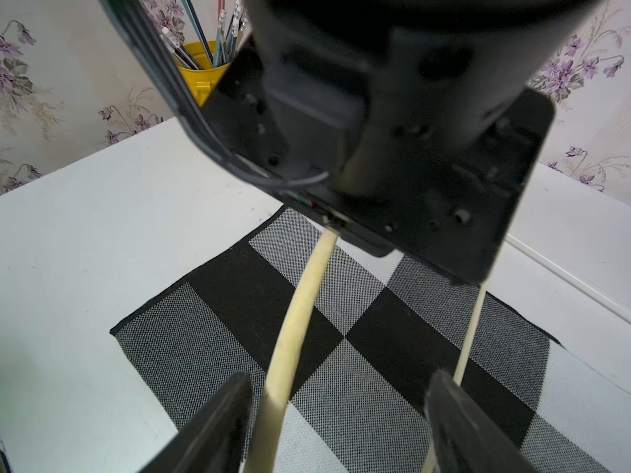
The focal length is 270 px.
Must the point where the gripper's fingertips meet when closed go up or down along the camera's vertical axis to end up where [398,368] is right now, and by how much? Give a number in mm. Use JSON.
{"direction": "down", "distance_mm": 69}

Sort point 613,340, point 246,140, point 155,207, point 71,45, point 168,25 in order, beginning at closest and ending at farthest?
point 246,140 < point 613,340 < point 155,207 < point 71,45 < point 168,25

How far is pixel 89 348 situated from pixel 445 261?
1.136ft

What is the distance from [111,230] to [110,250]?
3.1 centimetres

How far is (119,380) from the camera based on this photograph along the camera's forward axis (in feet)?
0.87

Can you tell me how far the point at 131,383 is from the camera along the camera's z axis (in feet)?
0.86

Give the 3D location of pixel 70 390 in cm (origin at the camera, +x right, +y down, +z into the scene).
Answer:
(-22.3, 13.2, 26.1)

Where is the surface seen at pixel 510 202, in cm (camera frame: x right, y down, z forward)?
(6.0, -1.0, 7.7)

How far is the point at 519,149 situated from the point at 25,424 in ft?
1.30

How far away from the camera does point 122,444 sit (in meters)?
0.24

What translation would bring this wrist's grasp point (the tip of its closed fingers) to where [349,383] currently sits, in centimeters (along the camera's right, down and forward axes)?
(2.5, 7.9, 15.3)

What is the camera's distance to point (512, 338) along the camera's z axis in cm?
26.6

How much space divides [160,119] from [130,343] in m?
0.43

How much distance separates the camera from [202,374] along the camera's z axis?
25.6 centimetres

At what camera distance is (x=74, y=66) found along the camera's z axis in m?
0.43

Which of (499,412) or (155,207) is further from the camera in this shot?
(155,207)

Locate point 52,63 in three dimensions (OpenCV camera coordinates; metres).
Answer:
(-0.377, -0.232, 0.411)

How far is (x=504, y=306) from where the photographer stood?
11.22 inches

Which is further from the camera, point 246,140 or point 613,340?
point 613,340

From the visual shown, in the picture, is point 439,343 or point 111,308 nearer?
point 439,343

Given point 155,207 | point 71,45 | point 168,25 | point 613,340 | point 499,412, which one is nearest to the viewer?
point 499,412

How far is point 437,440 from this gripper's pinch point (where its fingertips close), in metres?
0.04

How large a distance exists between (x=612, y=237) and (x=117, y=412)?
0.63m

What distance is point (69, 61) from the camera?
0.42 meters

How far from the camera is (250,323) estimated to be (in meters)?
0.28

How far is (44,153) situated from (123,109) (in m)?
0.13

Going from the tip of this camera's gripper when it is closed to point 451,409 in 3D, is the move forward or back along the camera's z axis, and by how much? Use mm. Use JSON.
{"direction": "back", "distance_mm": 23}
